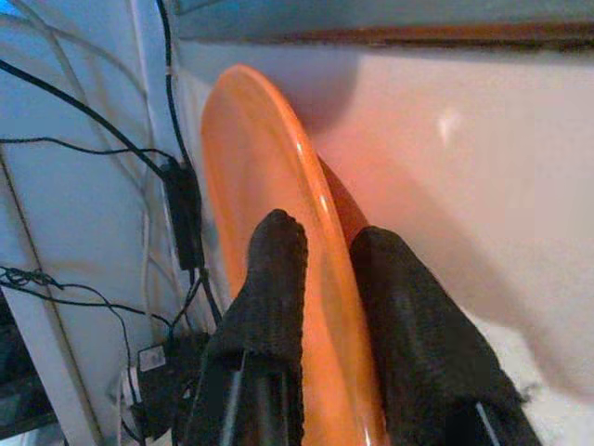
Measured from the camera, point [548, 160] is 6.6cm away.
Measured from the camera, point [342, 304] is 8.0cm away.
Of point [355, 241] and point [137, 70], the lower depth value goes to point [355, 241].
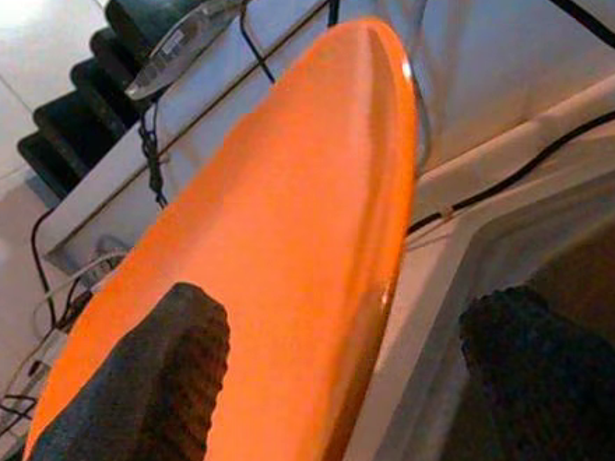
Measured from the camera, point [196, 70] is 50.7cm away.
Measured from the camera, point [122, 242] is 75.7cm away.
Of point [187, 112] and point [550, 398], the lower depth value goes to point [550, 398].
